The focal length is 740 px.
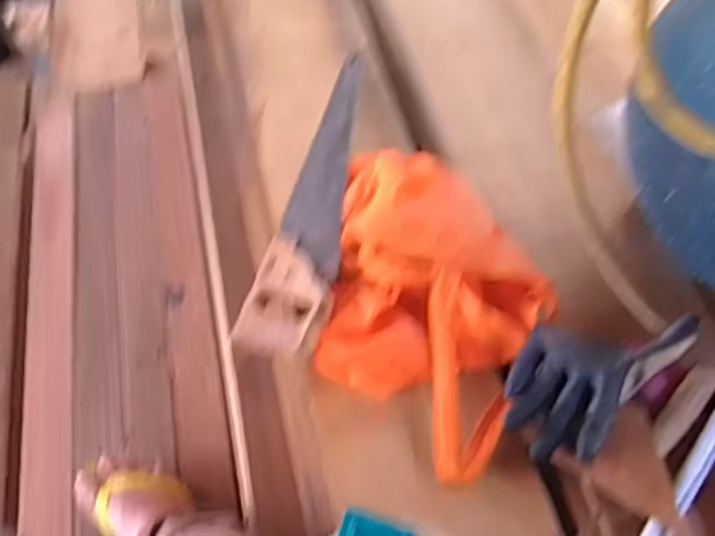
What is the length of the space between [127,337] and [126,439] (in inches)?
6.94

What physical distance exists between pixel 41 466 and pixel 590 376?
744mm

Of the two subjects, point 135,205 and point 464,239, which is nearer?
point 464,239

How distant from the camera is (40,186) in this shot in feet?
4.336

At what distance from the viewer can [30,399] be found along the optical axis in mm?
1076

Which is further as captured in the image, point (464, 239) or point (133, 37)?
point (133, 37)

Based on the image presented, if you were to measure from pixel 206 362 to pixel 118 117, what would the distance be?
0.607 meters

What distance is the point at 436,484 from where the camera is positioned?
670 mm

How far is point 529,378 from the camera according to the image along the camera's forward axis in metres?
0.681

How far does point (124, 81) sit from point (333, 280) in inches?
38.61

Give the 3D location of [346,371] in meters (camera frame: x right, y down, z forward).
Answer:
(-0.010, 0.097, 0.695)

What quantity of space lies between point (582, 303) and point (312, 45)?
21.20 inches

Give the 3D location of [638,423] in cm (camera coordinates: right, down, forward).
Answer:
(25.1, 13.9, 65.9)

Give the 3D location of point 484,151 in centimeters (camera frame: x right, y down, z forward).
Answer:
(15.9, -14.4, 92.1)

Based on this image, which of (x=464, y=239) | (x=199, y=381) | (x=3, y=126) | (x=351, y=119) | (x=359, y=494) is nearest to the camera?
(x=359, y=494)

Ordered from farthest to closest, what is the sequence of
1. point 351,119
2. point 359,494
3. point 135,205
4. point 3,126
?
point 3,126 > point 135,205 > point 351,119 > point 359,494

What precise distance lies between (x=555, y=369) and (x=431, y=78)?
494 millimetres

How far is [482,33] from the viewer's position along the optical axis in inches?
41.80

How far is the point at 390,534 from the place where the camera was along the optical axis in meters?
0.406

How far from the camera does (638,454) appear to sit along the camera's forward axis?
641 mm

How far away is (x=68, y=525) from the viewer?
0.977 m

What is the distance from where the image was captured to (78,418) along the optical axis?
41.44 inches

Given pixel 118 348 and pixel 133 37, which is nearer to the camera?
pixel 118 348
